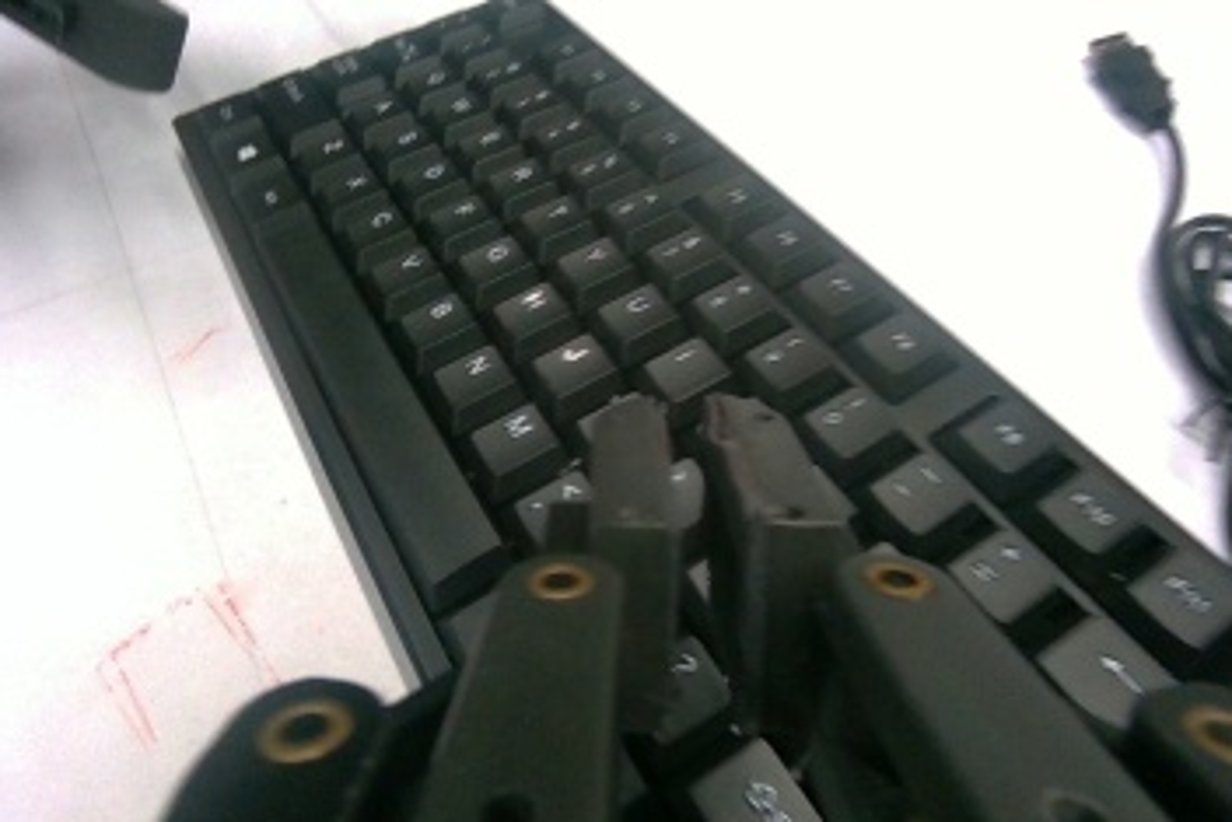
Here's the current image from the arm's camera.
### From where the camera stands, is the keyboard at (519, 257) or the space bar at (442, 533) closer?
the space bar

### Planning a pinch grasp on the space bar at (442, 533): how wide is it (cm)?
1.6 cm

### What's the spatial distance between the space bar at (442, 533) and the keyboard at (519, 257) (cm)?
7.2 cm

